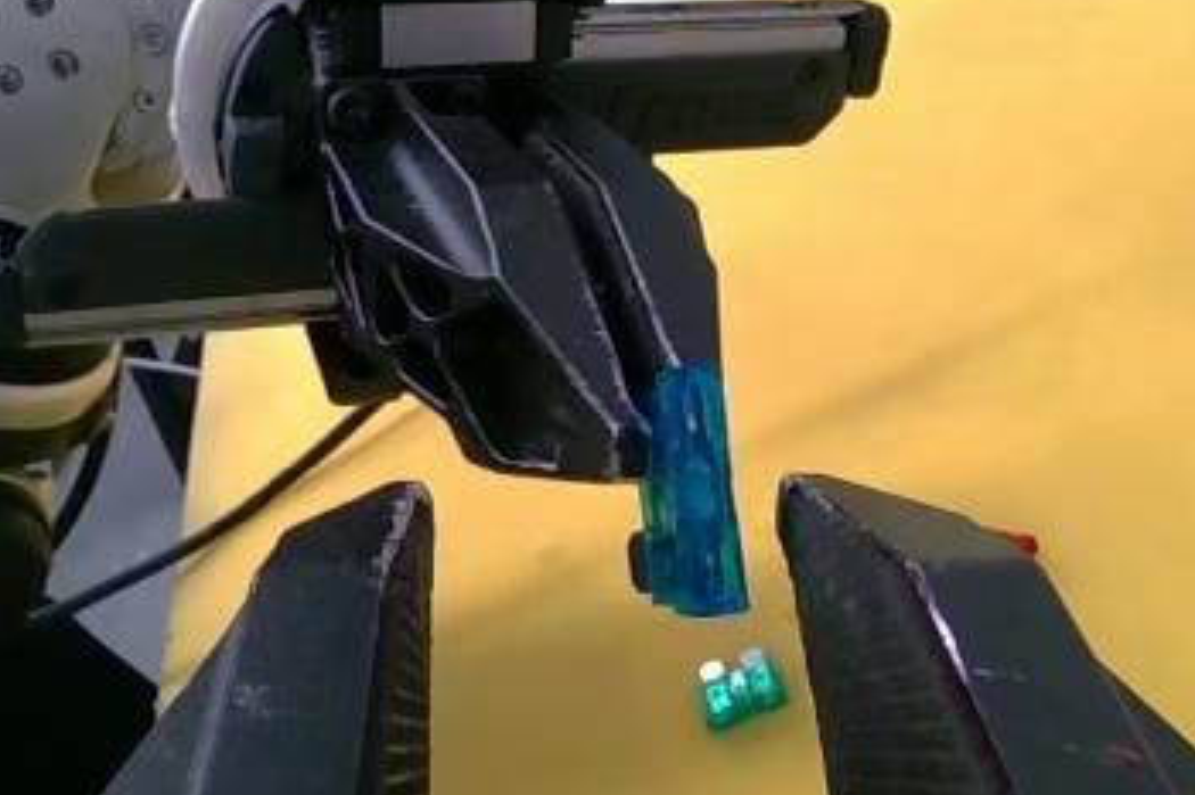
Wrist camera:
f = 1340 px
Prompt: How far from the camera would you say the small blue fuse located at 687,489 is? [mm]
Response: 94

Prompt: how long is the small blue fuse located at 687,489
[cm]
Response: 1.8

